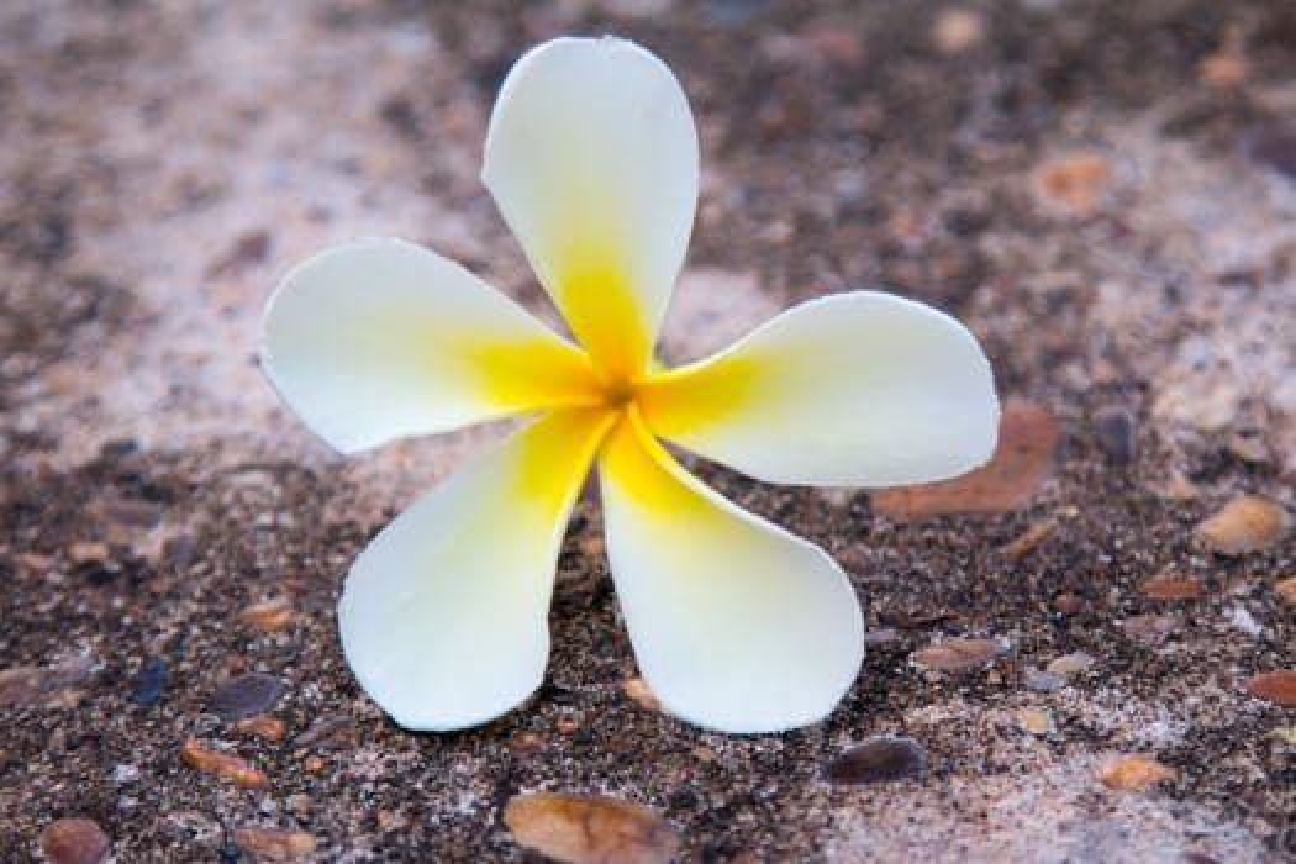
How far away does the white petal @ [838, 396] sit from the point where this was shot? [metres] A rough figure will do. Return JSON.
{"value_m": 0.26}

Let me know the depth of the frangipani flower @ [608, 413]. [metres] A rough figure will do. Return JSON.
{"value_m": 0.28}

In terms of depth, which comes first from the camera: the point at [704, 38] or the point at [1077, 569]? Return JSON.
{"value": "point at [1077, 569]"}

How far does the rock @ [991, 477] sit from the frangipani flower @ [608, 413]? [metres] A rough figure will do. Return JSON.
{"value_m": 0.05}

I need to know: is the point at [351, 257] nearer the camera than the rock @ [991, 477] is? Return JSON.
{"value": true}

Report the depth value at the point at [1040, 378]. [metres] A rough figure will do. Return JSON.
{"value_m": 0.33}

